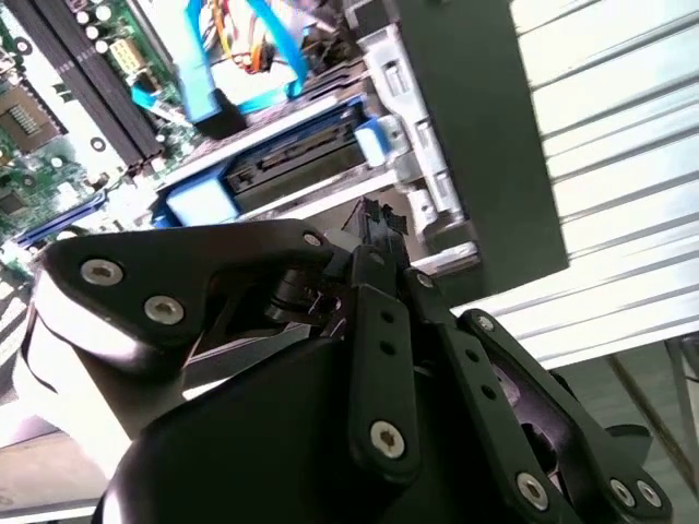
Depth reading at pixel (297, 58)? about 0.209 m
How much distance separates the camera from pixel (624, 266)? about 0.388 m
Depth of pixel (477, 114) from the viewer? about 0.156 m
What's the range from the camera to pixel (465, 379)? about 0.086 m
